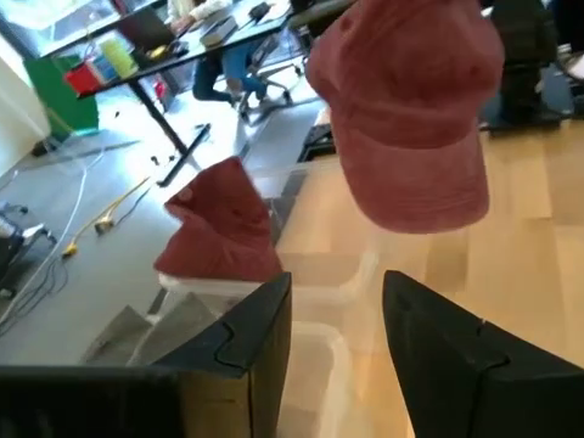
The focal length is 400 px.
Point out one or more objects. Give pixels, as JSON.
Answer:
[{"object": "red cap", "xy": [410, 111]}]

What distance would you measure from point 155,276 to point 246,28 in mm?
1318

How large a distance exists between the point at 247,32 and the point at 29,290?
214.7cm

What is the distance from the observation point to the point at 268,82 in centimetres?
281.5

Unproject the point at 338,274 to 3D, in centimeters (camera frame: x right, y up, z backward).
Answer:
(6.5, -7.7, -54.3)

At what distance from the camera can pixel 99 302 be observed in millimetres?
2166

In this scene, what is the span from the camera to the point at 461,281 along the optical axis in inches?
17.83

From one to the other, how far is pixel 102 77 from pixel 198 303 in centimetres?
230.4

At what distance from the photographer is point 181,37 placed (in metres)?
2.209

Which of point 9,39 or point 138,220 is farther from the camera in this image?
point 9,39

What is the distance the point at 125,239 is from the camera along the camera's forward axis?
250.9 cm

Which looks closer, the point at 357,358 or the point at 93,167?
the point at 357,358

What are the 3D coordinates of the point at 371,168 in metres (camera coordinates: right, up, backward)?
(0.071, 0.045, -0.350)

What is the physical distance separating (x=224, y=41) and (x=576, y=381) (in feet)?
6.534

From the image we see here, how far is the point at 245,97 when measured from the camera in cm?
291.1

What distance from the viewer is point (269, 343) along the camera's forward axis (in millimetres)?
69

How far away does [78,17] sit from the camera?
347.7 cm

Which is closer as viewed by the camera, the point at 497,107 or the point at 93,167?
the point at 497,107
